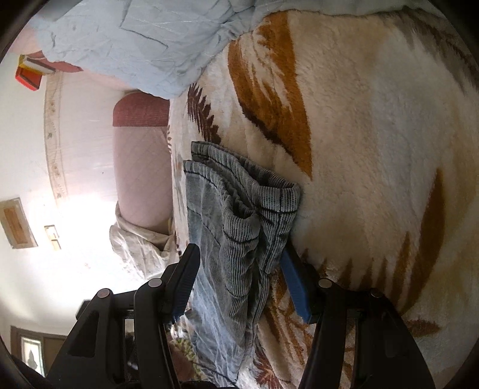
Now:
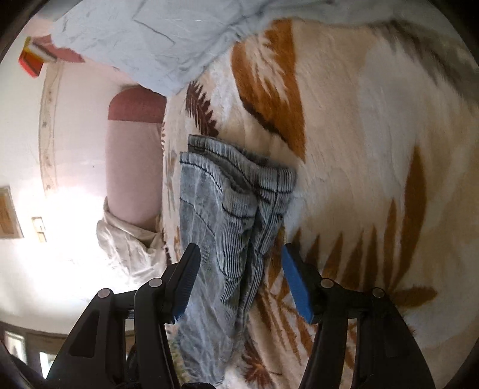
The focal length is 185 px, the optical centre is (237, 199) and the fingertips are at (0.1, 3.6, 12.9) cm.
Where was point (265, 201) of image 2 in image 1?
[268, 222]
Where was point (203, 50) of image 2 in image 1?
[199, 51]
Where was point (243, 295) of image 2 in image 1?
[251, 310]
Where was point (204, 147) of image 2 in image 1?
[207, 154]
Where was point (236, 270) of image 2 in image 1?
[241, 290]
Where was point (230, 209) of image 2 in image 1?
[230, 234]
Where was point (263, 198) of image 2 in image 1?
[265, 219]
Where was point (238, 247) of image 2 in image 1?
[241, 269]
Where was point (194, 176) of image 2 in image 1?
[199, 185]
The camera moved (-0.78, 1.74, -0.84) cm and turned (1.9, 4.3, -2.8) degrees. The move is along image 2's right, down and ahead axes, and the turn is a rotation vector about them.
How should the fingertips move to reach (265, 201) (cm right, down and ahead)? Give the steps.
Match in image 1: (268, 222)
Lens distortion: small
Corrected for the turn = (268, 222) rotated by (-1.9, -4.3, 2.8) degrees = (253, 229)
Shift in y = 229 - 201 = 28 px
Pixels from centre = 229 - 199 = 30 px
Depth = (focal length × move down - pixels from centre × move ahead) / shift = (185 × 1.74 - 30 × (-0.84)) / 28 = (321.9 - (-25.2)) / 28 = 347.1 / 28 = 12.4 cm
Right of the camera = (x - centre x) × depth / focal length = (265 - 237) × 12.4 / 185 = 1.9 cm
Down from the camera = (y - centre y) × depth / focal length = (201 - 199) × 12.4 / 185 = 0.1 cm
Offset = (right, down, depth) - fingertips = (1.9, 0.1, 12.4) - (0.1, 3.6, 12.9) = (1.8, -3.5, -0.5) cm
Between the fingers? no
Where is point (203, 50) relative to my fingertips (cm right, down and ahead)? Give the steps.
Match in image 1: (199, 51)
Lens distortion: too large to triangulate
Estimated depth ≈ 18.5 cm
Right of the camera ≈ -4.7 cm
Down from the camera ≈ -20.2 cm
Offset = (right, down, depth) - fingertips = (-4.7, -20.2, 18.5) - (0.1, 3.6, 12.9) = (-4.8, -23.8, 5.6) cm
Between the fingers? no
